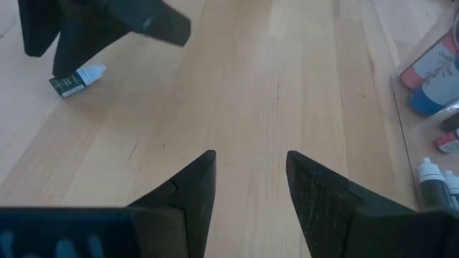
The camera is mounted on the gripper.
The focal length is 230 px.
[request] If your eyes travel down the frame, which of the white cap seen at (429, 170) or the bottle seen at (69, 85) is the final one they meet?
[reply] the white cap
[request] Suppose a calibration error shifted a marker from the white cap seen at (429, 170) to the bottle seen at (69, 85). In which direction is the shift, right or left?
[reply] left
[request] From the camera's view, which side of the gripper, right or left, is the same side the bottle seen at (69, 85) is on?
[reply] left
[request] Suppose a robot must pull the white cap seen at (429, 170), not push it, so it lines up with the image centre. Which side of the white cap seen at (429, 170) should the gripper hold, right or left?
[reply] left
